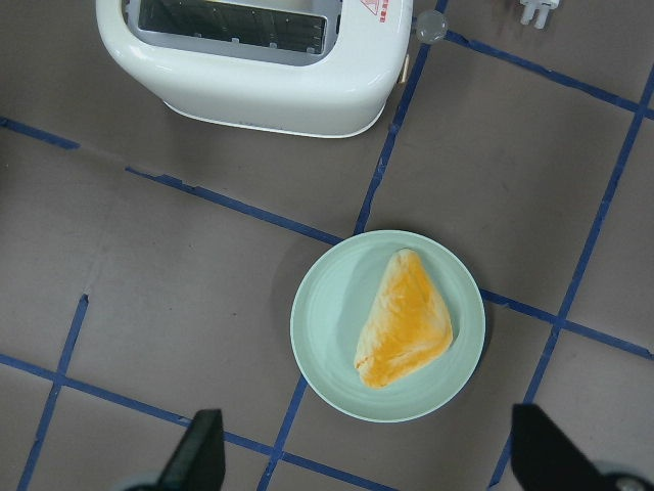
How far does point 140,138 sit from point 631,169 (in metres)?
0.515

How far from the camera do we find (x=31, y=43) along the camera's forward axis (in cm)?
48.4

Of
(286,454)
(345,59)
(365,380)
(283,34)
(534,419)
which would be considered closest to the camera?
(534,419)

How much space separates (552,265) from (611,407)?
17.2 cm

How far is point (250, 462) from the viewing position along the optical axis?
1.689 feet

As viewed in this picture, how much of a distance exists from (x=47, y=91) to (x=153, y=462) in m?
0.407

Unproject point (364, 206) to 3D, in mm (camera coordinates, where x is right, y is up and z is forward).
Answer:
(37, 41, 499)

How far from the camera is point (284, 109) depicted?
38.0 cm

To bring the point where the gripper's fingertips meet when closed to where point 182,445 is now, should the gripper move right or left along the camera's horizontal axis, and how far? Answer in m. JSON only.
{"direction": "left", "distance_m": 0.050}

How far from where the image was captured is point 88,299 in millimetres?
501

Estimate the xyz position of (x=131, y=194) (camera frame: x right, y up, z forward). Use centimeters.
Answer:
(-20.6, 5.3, 49.5)

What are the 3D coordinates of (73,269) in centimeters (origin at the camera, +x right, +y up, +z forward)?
(-26.9, -2.5, 49.9)

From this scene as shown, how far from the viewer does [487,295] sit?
1.664 ft

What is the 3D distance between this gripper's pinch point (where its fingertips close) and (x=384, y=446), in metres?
0.393

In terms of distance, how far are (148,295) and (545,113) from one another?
1.501 ft

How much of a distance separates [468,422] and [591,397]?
13.7 centimetres

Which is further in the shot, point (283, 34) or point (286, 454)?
point (286, 454)

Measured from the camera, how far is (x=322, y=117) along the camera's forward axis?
0.394 meters

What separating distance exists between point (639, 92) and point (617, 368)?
296 millimetres

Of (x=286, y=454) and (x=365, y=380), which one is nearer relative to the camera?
(x=365, y=380)

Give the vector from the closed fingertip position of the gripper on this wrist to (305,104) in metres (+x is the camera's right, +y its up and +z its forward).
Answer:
(-0.030, 0.162, 0.193)

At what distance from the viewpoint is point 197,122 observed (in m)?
0.490

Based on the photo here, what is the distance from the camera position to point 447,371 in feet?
1.638

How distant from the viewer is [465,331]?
1.630 feet

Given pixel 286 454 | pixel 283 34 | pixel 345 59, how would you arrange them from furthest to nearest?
pixel 286 454 → pixel 283 34 → pixel 345 59

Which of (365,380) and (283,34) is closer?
(283,34)

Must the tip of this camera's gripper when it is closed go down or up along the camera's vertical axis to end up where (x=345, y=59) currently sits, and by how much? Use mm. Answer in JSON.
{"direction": "up", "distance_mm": 187}
